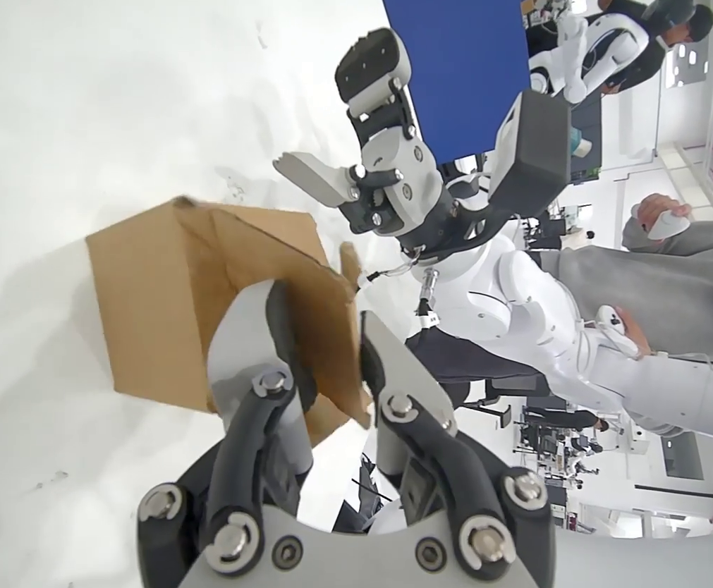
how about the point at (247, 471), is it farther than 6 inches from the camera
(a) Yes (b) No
(b) No
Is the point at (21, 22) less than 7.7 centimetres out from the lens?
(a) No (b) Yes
(a) No
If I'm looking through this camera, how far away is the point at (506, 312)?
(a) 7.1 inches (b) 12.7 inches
(b) 12.7 inches
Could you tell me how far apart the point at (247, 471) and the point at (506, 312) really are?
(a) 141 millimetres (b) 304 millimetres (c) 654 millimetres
(b) 304 millimetres
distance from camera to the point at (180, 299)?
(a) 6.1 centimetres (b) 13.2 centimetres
(b) 13.2 centimetres
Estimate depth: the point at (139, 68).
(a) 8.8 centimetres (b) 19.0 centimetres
(b) 19.0 centimetres
